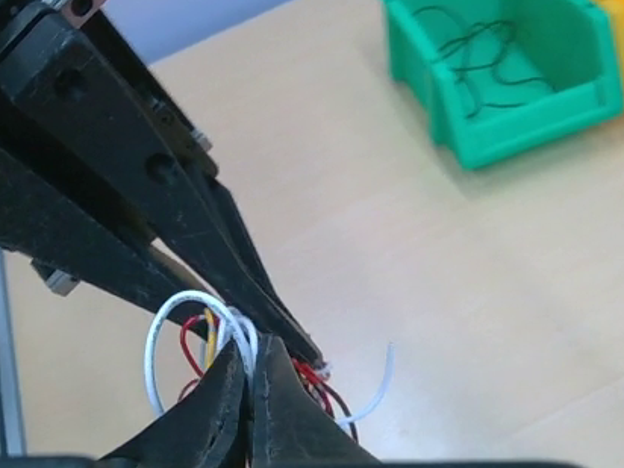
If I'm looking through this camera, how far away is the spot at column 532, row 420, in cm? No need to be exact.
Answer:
33
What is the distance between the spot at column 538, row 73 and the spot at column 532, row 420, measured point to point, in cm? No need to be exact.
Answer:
30
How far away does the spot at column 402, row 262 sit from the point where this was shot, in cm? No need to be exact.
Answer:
42
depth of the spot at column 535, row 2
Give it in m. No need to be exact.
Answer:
0.48
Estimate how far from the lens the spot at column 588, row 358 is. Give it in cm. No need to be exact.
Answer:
35
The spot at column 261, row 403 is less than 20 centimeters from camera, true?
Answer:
Yes
